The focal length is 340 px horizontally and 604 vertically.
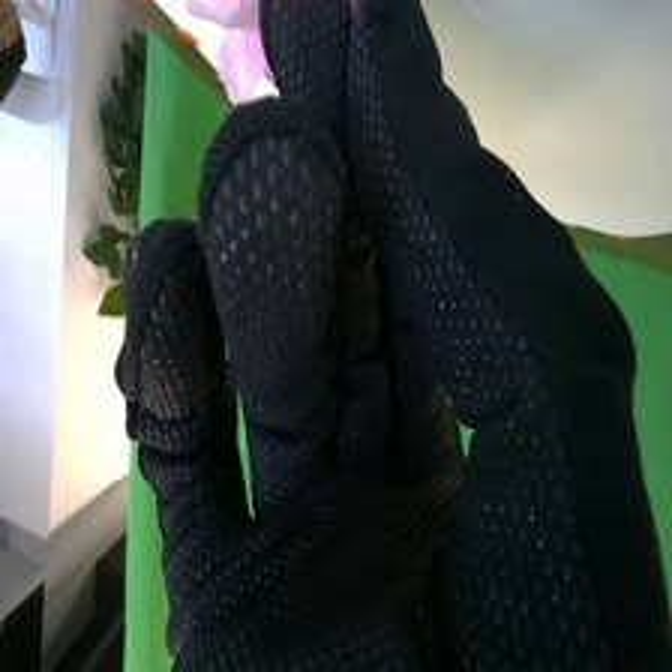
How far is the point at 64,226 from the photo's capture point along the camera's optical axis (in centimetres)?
202.6

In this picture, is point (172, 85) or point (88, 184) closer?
point (172, 85)

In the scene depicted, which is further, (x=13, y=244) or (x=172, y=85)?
(x=13, y=244)

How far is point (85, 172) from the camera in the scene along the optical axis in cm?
208.8

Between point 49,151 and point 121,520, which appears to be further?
point 121,520

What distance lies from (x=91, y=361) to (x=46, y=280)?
0.42m

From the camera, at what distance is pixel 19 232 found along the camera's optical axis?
6.663 ft

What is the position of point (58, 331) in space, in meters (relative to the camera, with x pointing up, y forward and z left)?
(0.007, 2.089, 1.747)

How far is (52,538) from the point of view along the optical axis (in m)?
2.29

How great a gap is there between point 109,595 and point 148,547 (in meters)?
2.58

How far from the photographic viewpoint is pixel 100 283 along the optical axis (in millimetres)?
2312

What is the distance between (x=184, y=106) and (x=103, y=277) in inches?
84.76

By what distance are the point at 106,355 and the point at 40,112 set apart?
0.96 m

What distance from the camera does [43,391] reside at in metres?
2.13

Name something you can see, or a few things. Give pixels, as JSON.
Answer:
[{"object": "pink flower", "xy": [241, 52]}]

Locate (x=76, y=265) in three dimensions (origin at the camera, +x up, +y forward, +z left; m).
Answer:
(0.242, 2.131, 1.667)

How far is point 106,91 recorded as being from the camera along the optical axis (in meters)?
2.13

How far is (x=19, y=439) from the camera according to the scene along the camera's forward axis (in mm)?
2161
